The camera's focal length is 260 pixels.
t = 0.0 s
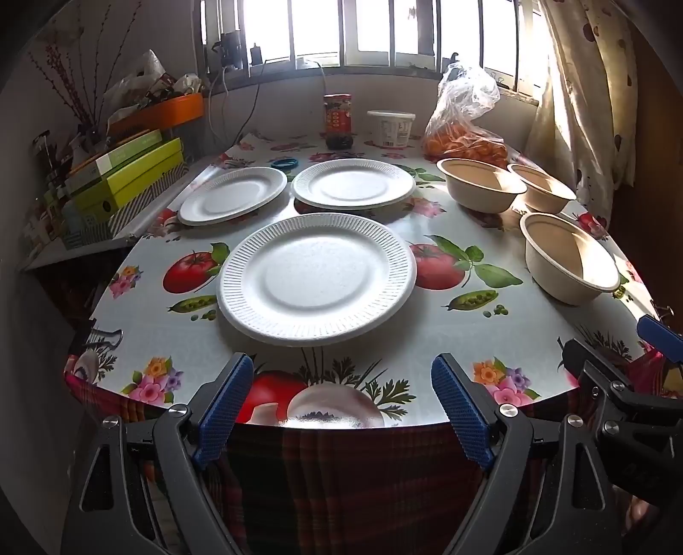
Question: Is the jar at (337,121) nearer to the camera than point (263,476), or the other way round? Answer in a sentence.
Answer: Comparing point (263,476) with the jar at (337,121), the nearer to the camera is point (263,476).

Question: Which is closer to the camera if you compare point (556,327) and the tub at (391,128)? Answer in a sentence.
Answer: Of point (556,327) and the tub at (391,128), the one in front from the camera's view is point (556,327).

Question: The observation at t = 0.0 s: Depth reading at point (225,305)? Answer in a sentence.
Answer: The scene depth at point (225,305) is 0.196 metres.

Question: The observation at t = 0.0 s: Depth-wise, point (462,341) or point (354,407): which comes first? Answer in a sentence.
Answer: From the camera's viewpoint, the closer of point (462,341) and point (354,407) is point (354,407).

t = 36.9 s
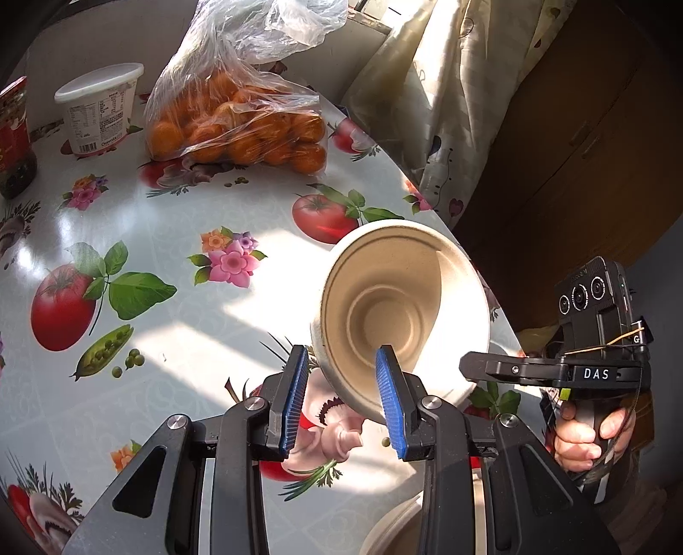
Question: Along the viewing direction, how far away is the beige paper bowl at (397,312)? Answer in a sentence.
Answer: Looking through the camera, the beige paper bowl at (397,312) is about 0.192 metres away.

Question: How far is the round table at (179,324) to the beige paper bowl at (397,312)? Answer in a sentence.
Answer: The direct distance between the round table at (179,324) and the beige paper bowl at (397,312) works out to 0.153 metres.

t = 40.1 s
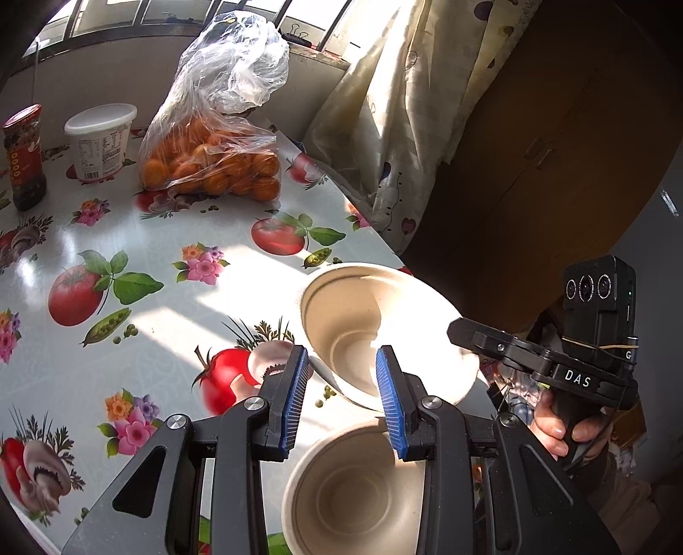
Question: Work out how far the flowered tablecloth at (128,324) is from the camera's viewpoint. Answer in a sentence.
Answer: The camera's distance to the flowered tablecloth at (128,324) comes out to 0.168 metres.

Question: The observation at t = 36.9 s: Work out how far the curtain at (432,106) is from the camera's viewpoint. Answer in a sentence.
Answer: The distance between the lens and the curtain at (432,106) is 0.387 metres.

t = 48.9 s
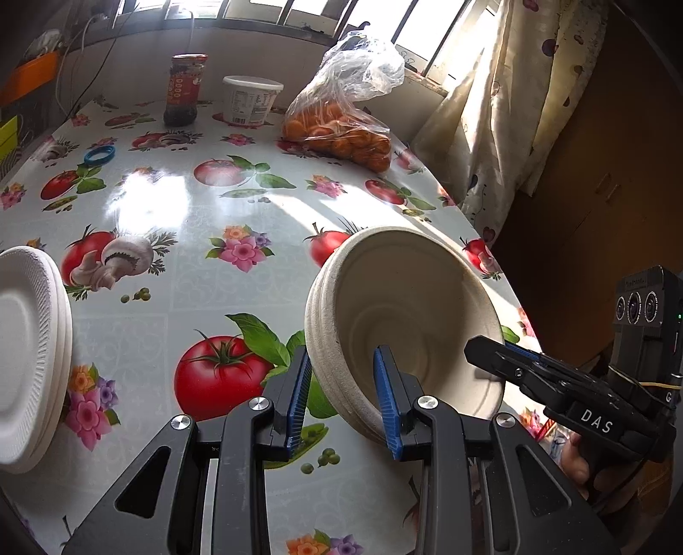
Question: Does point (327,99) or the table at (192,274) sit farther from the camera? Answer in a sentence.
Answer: Of point (327,99) and the table at (192,274), the more remote from the camera is point (327,99).

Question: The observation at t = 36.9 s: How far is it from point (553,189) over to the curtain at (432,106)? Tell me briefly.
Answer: Straight-line distance, point (553,189) to the curtain at (432,106): 0.531 metres.

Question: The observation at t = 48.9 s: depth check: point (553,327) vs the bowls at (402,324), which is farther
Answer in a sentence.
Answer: Of point (553,327) and the bowls at (402,324), the camera is farther from point (553,327).

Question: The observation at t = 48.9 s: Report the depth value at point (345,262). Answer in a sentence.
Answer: The camera is separated from point (345,262) by 0.131 metres.

